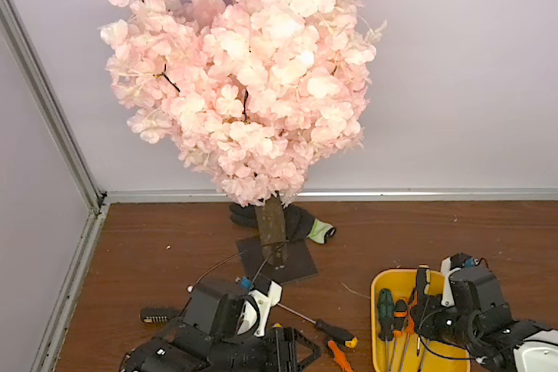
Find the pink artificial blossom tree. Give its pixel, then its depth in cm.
(256, 65), 62.3 cm
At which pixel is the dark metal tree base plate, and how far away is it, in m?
(298, 264), 1.113 m
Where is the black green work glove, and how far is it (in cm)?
(301, 225), 115.5 cm
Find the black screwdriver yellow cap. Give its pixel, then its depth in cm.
(351, 343), 96.6 cm
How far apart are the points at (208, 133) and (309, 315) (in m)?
0.465
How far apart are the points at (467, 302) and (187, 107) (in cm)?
45.4
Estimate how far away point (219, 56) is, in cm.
61.7
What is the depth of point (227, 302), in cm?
63.2
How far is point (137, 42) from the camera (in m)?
0.602
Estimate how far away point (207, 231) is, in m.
1.170
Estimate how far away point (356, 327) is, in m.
1.012
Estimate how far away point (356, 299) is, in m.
1.057
